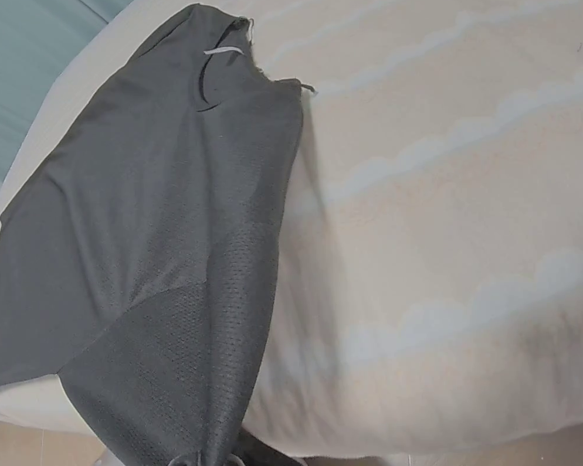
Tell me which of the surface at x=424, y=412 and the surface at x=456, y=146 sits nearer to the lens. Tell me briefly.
It's the surface at x=424, y=412.
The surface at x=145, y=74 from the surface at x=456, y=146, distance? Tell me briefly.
It comes to 33.7 centimeters.
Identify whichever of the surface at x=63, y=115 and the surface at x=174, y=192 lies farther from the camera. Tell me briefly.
That's the surface at x=63, y=115.
